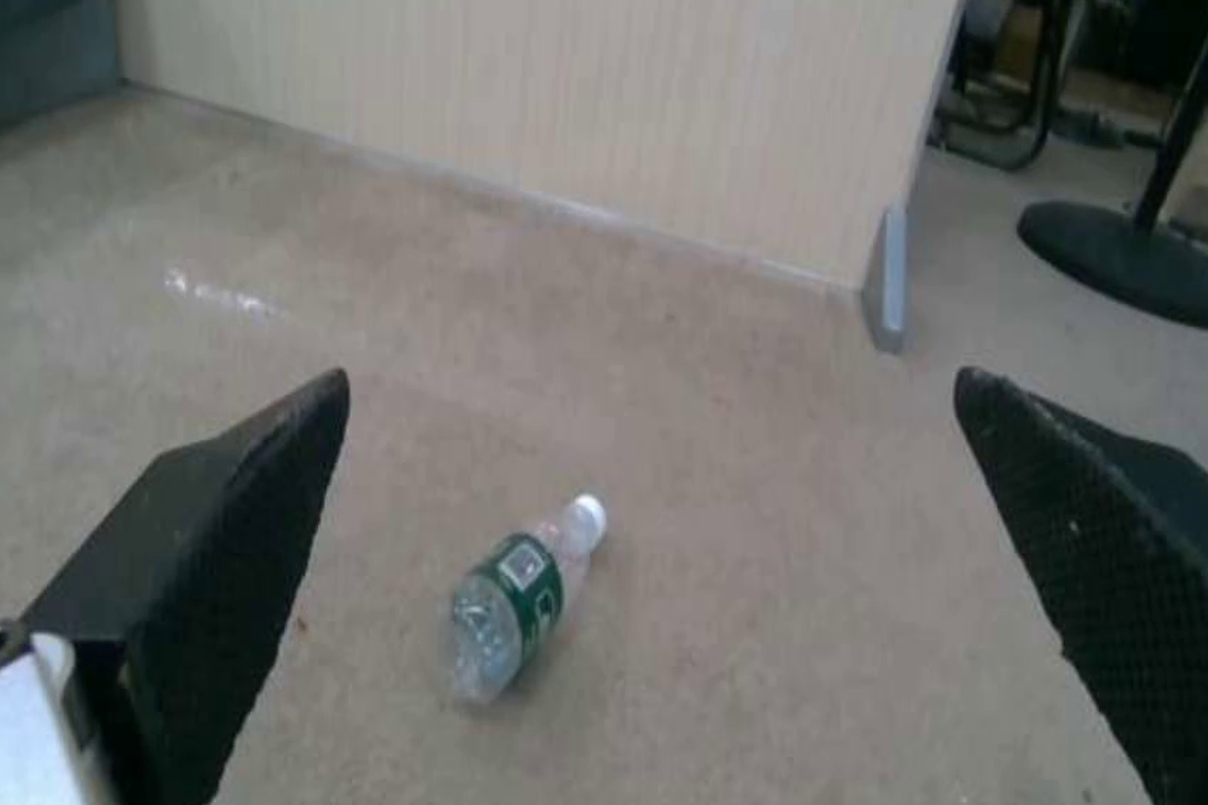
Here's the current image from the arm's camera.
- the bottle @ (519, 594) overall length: 164 mm
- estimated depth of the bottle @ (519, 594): 435 mm
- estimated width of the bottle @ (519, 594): 61 mm
